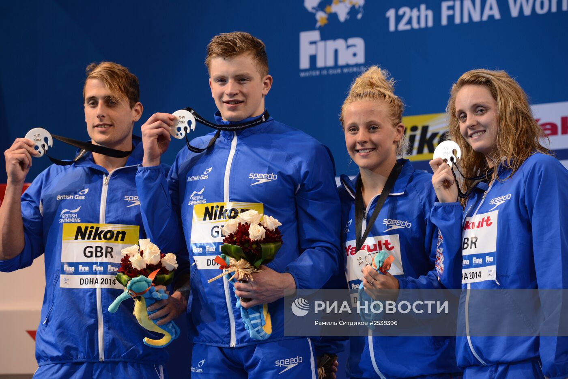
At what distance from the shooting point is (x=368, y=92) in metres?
6.15

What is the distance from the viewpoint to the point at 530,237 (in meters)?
4.93

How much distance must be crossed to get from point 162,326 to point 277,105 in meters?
4.69

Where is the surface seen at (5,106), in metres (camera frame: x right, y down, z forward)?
(-2.51, -0.74, 12.05)

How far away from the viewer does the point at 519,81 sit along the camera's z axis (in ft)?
28.5

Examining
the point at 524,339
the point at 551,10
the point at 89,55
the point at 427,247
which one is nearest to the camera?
the point at 524,339

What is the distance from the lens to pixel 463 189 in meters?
5.95

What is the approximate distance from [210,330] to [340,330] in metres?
0.70

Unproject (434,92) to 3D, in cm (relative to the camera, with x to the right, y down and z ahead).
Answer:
(104, -67, 928)

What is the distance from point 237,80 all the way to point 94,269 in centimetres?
109

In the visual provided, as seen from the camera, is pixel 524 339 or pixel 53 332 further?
pixel 53 332

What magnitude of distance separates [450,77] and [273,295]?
4.22 meters

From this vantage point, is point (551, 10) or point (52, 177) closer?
point (52, 177)

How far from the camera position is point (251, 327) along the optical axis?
5.30 m

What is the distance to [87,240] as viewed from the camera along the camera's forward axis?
620cm

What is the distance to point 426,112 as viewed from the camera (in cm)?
930

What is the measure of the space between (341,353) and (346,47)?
142 inches

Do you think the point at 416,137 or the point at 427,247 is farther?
the point at 416,137

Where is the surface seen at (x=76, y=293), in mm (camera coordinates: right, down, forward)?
(-953, 475, 6156)

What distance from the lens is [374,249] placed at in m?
5.74

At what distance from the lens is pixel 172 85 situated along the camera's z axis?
11.1m

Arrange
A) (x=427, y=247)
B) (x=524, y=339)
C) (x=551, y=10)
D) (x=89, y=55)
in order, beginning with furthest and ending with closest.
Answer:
1. (x=89, y=55)
2. (x=551, y=10)
3. (x=427, y=247)
4. (x=524, y=339)

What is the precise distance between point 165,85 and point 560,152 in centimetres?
385
